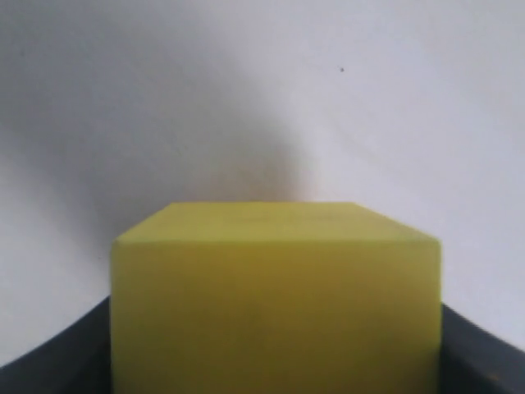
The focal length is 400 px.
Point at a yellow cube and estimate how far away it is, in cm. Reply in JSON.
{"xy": [275, 296], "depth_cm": 7.1}
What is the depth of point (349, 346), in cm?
7.1
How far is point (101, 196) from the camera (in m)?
0.146
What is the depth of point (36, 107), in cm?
14.2
